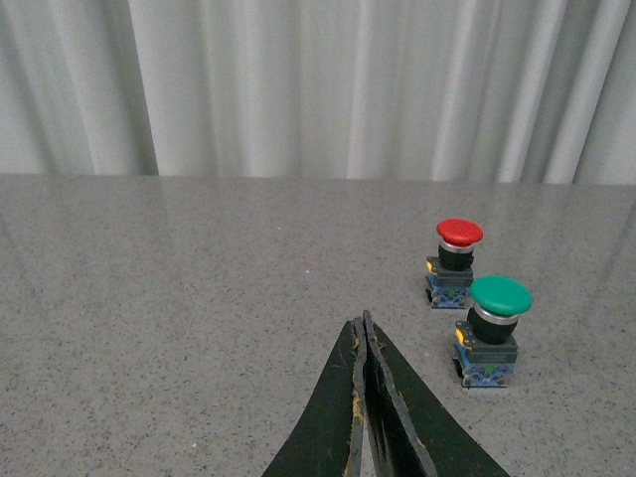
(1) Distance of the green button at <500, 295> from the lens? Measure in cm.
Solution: 25.1 cm
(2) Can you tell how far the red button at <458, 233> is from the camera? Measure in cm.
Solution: 32.7 cm
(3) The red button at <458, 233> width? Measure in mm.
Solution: 36 mm
